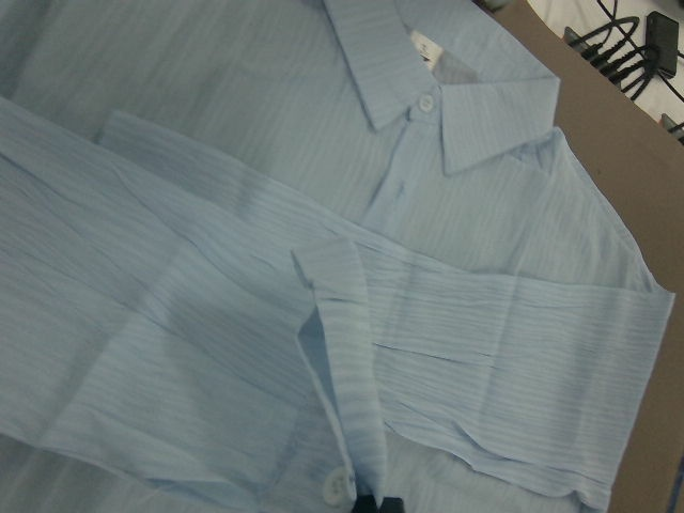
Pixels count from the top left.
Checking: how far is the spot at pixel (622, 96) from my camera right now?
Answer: 43.1 cm
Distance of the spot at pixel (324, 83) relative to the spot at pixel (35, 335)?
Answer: 21.6 cm
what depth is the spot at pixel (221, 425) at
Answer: 27.7 cm
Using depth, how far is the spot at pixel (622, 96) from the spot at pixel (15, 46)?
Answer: 44.8 cm
